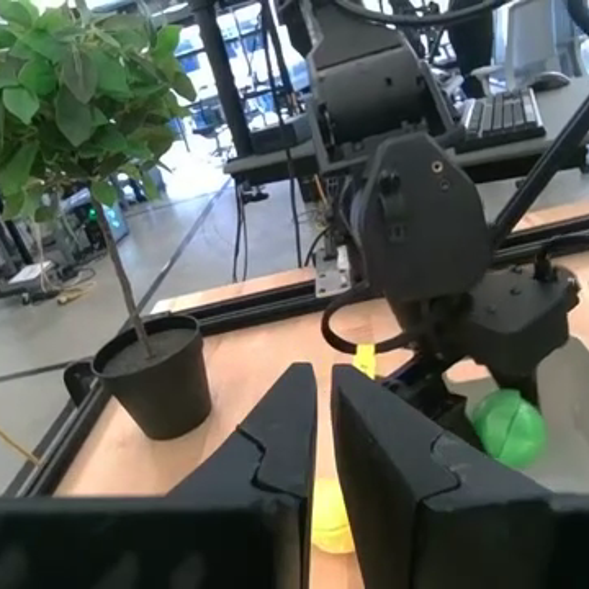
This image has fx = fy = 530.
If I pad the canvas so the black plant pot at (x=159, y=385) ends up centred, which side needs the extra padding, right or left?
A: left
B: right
A
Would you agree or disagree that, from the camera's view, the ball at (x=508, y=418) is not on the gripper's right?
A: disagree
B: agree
A
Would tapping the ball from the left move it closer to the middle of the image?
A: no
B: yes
A
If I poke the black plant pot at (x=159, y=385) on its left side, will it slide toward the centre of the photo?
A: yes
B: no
A
